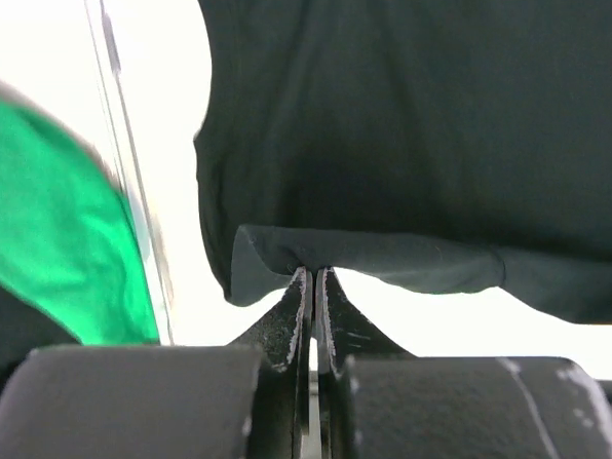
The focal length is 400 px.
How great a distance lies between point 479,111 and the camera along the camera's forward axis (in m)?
0.340

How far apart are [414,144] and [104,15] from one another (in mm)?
277

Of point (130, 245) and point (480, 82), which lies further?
point (130, 245)

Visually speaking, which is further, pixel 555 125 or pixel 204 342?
pixel 204 342

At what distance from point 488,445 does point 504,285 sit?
1.278 ft

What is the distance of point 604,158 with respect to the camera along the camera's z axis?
35.3 centimetres

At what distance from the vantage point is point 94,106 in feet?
1.138

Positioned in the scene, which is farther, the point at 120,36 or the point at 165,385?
the point at 120,36

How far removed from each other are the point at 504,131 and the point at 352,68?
14.5cm

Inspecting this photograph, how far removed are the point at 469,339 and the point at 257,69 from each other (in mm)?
334

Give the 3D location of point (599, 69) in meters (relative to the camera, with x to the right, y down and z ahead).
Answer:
(0.251, -0.138, 0.331)

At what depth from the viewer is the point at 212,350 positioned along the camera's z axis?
0.114 ft

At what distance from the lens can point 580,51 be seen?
327 millimetres

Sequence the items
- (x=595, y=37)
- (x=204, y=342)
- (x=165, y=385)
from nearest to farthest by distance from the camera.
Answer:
1. (x=165, y=385)
2. (x=595, y=37)
3. (x=204, y=342)

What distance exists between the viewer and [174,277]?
1.294 ft

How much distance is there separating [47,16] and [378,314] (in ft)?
1.276

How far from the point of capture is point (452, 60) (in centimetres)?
32.7

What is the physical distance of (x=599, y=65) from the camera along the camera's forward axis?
0.330 metres

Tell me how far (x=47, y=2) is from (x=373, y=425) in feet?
1.350

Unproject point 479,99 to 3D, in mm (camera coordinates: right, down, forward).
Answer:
(149, -112, 337)

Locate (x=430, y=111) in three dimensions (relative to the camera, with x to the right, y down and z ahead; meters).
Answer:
(0.107, -0.101, 0.339)

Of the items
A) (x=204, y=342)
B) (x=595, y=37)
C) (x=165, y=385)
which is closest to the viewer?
(x=165, y=385)

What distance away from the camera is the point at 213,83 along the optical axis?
33.9 cm
